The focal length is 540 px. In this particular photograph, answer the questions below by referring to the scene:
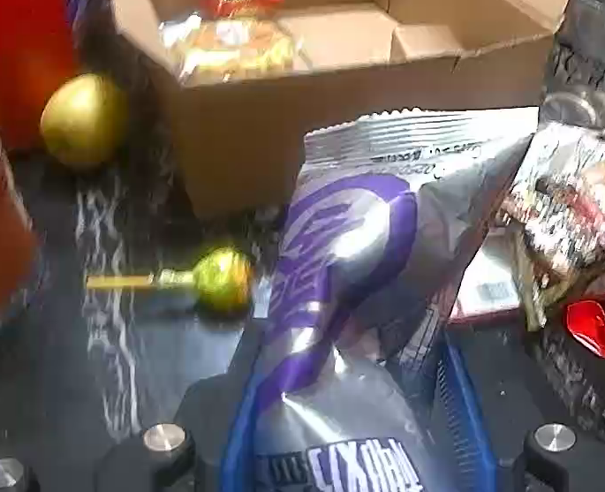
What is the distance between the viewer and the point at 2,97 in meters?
0.290

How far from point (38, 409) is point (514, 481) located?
0.695 ft

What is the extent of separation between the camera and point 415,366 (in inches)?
3.95

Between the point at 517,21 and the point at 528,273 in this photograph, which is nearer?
the point at 528,273

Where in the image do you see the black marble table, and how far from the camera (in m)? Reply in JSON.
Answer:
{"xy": [47, 392], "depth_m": 0.223}

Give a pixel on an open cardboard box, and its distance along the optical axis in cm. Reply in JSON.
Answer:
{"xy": [338, 39], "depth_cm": 43.6}

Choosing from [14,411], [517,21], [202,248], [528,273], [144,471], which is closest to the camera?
[144,471]

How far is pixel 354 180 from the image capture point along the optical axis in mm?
108

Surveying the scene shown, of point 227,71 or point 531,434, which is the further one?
point 227,71

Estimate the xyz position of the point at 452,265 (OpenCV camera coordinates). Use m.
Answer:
(0.029, 0.004, 0.103)

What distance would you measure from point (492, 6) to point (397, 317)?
32.8 centimetres

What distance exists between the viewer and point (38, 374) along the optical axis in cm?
22.9

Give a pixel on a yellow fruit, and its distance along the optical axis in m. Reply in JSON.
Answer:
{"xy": [82, 118], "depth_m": 0.287}

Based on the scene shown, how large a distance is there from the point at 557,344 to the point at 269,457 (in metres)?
0.211

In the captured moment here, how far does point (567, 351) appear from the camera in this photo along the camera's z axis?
245 millimetres

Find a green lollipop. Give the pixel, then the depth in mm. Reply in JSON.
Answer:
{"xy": [215, 277], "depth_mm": 245}

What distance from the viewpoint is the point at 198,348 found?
24.5 centimetres

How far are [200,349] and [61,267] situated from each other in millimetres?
93

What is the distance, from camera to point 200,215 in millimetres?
293

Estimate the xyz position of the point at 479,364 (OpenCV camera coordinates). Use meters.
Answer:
(0.034, 0.024, 0.101)

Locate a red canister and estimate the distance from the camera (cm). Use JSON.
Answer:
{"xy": [11, 12], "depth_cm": 26.0}

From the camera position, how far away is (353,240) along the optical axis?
96 mm
